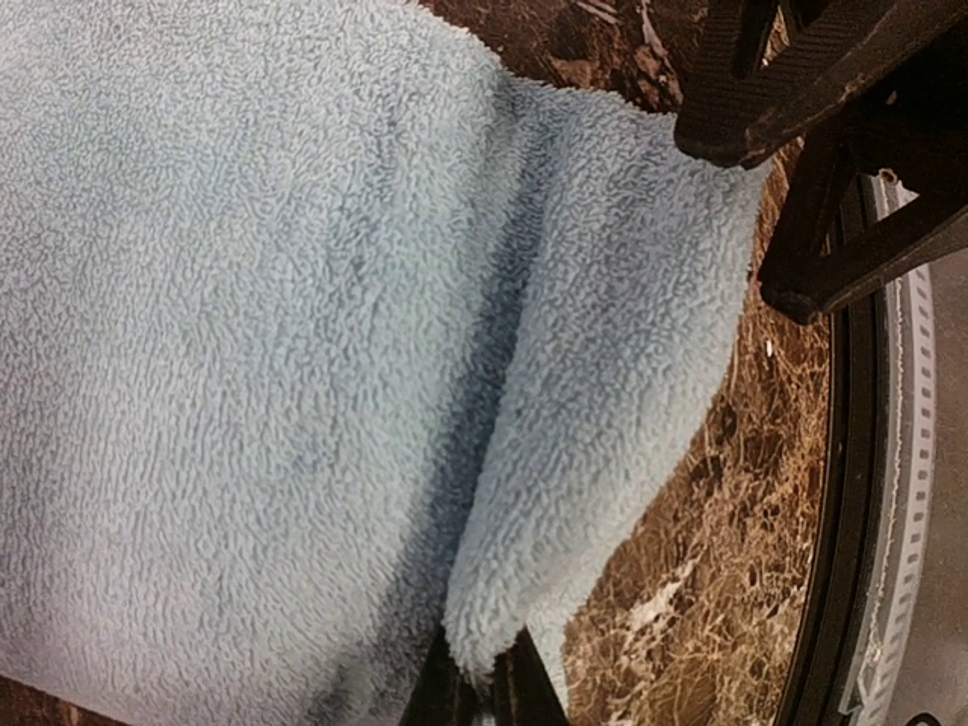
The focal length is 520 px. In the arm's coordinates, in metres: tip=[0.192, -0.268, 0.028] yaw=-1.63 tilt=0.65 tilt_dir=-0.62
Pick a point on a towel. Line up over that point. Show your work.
Towel: at (371, 309)
Going straight down, the gripper lands at: (478, 635)
Offset right in the picture ~ -0.021 m
Offset up in the picture ~ 0.064 m
Picture right, in the arm's axes = (cos(yaw), sin(yaw)) = (cos(-1.63), sin(-1.63)) = (-0.059, -0.998)
Picture up, in the arm's axes = (-sin(yaw), cos(yaw)) = (0.998, -0.059)
Move = offset right * picture right + offset up * picture up = -0.021 * (-0.059, -0.998) + 0.064 * (0.998, -0.059) = (0.065, 0.017) m
Goal = tip + move = (0.192, -0.268) + (0.065, 0.017) = (0.257, -0.251) m
Length of the move = sqrt(0.065**2 + 0.017**2) = 0.067 m
Already lined up (within 0.02 m)? 0.067 >= 0.02, so no
